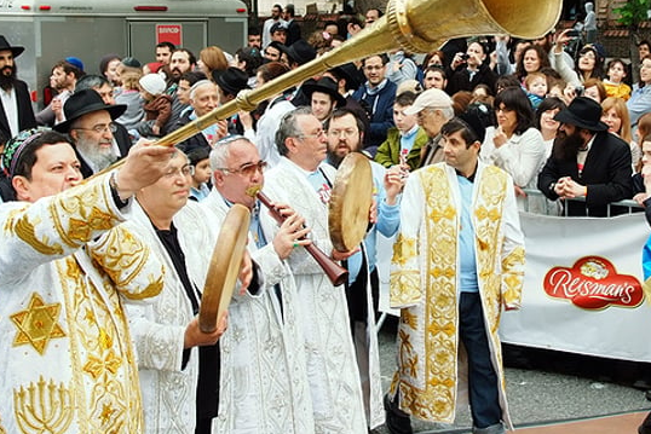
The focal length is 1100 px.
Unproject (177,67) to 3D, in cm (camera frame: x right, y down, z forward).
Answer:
(-156, -159, 1169)

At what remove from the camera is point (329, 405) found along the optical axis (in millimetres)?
5607

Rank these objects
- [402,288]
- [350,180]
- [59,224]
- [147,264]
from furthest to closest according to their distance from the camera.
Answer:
[402,288]
[350,180]
[147,264]
[59,224]

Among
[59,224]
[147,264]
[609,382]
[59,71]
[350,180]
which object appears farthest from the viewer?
[59,71]

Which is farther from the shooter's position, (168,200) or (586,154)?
(586,154)

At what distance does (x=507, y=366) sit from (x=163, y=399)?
12.3 ft

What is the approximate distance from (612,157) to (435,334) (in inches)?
76.2

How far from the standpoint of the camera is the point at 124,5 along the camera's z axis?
1622 centimetres

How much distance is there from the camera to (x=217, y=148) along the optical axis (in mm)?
4963

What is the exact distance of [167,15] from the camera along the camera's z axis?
16.8 meters

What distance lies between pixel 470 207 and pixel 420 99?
155 cm

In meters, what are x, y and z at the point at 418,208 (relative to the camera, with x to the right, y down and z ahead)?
(0.52, -0.05, 6.10)

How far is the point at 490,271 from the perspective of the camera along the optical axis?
19.9 feet

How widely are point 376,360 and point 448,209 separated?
0.94 meters

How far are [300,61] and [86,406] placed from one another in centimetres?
809

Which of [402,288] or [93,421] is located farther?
[402,288]

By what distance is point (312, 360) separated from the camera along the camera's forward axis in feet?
18.4

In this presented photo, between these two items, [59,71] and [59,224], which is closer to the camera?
[59,224]

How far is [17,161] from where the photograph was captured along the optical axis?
12.7ft

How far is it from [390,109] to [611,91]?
2056mm

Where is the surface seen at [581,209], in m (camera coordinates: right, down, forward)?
(1.74, -0.05, 7.35)

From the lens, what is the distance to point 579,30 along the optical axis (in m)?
20.3

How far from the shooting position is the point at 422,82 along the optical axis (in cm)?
1044
